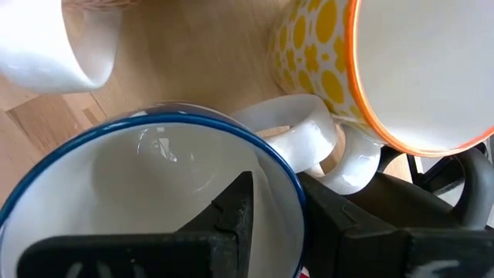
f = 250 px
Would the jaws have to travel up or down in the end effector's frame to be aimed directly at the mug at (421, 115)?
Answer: up
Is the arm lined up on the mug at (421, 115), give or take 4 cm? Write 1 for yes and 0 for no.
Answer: 0
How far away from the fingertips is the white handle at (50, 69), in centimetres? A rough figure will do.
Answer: roughly 9 cm
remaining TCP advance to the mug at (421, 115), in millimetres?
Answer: roughly 6 mm
